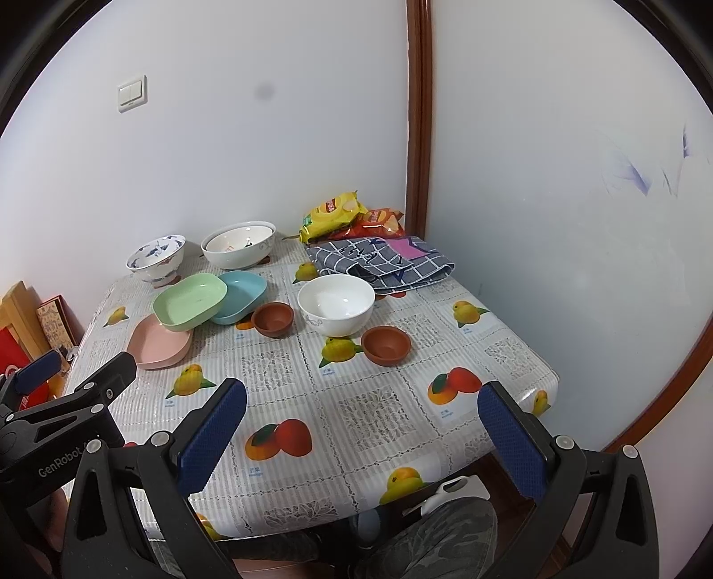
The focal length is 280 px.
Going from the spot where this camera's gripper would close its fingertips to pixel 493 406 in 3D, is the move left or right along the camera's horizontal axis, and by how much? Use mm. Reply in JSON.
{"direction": "right", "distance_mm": 50}

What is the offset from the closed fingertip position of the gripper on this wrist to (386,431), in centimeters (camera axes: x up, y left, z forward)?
(-11.8, -2.8, 17.9)

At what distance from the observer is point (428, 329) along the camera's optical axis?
45.4 centimetres

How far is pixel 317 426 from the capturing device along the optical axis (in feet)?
1.017

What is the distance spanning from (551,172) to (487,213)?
215mm

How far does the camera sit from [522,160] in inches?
17.40

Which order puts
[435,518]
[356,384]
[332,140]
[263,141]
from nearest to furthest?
1. [356,384]
2. [435,518]
3. [263,141]
4. [332,140]

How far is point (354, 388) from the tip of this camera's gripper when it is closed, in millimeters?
242

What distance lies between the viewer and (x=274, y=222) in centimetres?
73.5

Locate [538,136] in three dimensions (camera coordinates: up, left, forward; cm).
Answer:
(32.7, -34.5, 38.2)

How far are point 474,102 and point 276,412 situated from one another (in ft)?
2.473

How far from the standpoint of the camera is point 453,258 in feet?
2.514

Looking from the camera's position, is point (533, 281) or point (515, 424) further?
point (533, 281)

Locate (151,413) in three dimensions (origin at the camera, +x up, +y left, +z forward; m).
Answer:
(-0.161, 0.309, 0.289)

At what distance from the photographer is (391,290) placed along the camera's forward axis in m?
0.529

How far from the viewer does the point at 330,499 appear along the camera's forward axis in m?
0.238

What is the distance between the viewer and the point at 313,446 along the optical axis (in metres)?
0.289

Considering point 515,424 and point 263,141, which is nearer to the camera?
point 515,424

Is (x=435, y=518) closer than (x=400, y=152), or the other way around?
(x=435, y=518)

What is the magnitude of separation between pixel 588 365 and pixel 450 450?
1.180 feet

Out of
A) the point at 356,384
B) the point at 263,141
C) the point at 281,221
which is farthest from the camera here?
the point at 281,221

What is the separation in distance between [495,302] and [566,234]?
274 mm

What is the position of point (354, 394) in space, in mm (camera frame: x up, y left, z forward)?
(-120, 11, 350)

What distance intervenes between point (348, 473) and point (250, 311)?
0.327 metres

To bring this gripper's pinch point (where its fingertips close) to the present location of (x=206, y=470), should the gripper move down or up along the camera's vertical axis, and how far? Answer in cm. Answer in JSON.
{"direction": "down", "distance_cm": 1.8}

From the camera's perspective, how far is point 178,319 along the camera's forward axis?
0.415 meters

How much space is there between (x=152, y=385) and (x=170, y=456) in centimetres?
40.0
